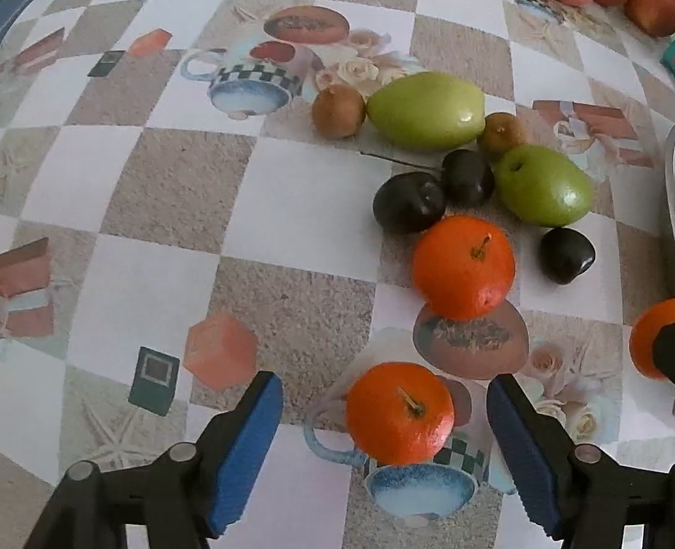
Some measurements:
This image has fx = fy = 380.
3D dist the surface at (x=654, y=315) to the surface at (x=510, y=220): 82 millimetres
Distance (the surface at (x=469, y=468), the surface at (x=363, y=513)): 47 millimetres
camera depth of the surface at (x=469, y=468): 132 millimetres
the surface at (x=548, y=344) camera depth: 150 millimetres
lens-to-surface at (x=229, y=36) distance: 193 millimetres
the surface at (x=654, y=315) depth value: 104 millimetres
